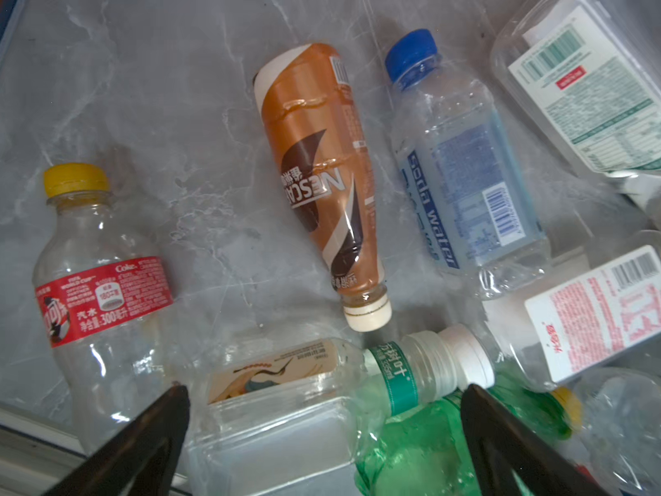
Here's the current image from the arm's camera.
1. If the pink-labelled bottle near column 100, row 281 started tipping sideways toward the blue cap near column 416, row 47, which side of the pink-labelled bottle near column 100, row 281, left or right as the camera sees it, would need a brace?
right
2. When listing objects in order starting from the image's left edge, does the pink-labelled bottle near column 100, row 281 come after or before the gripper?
before
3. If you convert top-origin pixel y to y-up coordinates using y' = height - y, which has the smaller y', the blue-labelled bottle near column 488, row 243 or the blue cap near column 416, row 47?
the blue-labelled bottle
